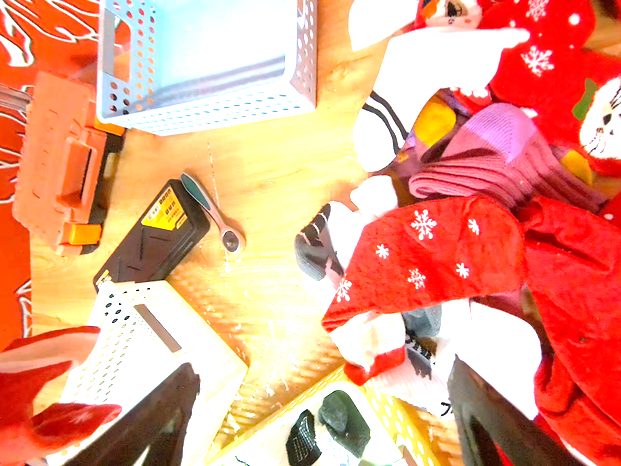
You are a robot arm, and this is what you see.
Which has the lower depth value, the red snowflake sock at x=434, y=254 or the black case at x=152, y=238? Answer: The red snowflake sock.
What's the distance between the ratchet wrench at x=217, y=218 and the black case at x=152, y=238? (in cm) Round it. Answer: 12 cm.
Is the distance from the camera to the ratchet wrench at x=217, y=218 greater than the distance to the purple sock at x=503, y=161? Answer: Yes.
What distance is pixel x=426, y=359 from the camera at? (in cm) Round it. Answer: 25 cm.
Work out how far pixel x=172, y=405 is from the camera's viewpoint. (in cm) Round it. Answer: 8 cm.
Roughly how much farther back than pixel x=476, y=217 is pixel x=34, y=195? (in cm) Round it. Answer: 30 cm.
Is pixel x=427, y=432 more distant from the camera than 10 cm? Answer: Yes.
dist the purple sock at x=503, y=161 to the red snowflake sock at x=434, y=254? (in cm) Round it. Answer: 8 cm.
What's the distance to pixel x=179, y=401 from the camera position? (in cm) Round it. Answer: 9 cm.
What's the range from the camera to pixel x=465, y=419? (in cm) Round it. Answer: 8 cm.
